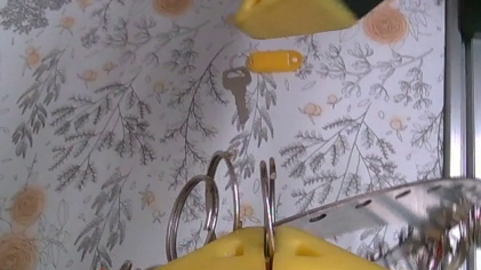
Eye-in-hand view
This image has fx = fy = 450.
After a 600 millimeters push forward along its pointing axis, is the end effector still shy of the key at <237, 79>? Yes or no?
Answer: no
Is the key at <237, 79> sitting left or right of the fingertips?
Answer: left
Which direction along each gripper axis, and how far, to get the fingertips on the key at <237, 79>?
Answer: left 23 millimeters, down 92 millimeters and forward 283 millimeters
